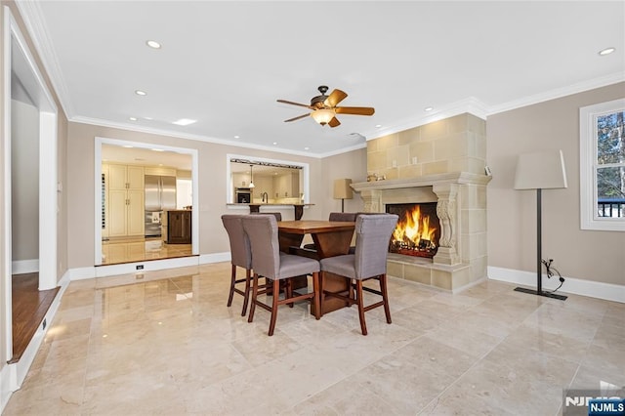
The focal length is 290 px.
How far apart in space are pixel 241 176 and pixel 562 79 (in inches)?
295

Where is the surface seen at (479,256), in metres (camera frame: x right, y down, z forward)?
(2.37, 0.69, 4.10)

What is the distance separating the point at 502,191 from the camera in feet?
13.4

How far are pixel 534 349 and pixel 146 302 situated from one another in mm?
3745

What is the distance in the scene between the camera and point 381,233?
2.59 metres

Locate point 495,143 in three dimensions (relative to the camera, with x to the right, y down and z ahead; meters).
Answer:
(2.63, -0.93, 4.13)

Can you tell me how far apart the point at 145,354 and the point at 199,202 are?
12.3 ft

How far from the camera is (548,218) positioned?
3.67m

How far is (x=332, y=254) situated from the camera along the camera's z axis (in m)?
3.06

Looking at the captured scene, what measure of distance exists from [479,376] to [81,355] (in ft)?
9.02

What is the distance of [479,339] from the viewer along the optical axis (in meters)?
2.32

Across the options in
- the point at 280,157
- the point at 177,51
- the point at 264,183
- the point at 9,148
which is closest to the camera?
the point at 9,148

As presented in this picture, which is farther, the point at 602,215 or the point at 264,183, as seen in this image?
the point at 264,183

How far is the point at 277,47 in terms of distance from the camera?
2555 millimetres

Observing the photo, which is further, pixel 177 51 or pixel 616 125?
pixel 616 125

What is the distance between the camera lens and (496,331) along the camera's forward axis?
2461mm

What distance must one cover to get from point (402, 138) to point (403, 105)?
2.57 feet

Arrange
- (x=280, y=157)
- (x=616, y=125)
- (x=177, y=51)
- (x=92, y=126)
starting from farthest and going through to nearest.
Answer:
(x=280, y=157)
(x=92, y=126)
(x=616, y=125)
(x=177, y=51)

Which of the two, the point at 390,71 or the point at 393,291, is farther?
the point at 393,291

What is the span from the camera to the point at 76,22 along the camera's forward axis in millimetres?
2227

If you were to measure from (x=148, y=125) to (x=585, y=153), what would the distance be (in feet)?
20.3

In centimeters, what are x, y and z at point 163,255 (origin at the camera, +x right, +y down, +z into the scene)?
(-301, 96, 582)

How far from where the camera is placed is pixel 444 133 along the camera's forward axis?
4.14 metres
